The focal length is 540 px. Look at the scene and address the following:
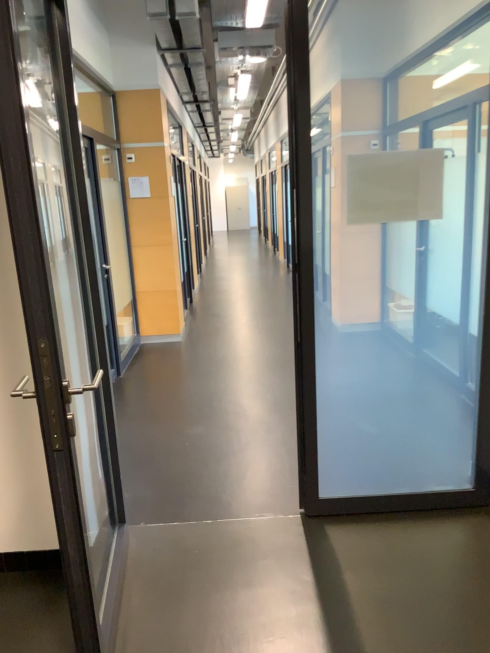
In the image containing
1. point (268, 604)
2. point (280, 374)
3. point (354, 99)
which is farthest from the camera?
point (280, 374)

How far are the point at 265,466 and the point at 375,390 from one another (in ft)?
3.13

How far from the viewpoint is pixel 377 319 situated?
2465 mm

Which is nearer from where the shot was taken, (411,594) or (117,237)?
(411,594)

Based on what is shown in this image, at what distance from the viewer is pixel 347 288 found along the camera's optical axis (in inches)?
95.6

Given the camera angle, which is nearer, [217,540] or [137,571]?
[137,571]

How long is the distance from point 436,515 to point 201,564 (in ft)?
3.78

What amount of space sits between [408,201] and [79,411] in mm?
1691

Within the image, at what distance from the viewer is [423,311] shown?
8.07 ft

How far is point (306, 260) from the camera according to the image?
230cm

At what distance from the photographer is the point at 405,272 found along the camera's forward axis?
242cm

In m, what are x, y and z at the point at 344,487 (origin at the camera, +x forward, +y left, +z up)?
(2.76, -0.51, -0.85)

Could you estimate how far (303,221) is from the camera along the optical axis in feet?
7.36

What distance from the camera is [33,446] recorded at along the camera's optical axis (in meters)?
2.32

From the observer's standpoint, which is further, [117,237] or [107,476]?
[117,237]

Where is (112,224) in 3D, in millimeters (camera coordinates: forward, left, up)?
(4875, 1182, 852)

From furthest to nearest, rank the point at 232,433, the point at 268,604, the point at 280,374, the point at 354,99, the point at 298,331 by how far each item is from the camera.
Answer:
the point at 280,374 → the point at 232,433 → the point at 298,331 → the point at 354,99 → the point at 268,604

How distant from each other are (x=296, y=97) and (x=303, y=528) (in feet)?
6.36

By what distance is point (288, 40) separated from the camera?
2.20m

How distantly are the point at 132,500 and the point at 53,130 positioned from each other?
1.84 meters

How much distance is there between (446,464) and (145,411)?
2163mm

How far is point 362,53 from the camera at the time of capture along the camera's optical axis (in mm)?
2209

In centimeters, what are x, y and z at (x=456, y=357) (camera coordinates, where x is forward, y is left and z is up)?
(251, -99, -18)
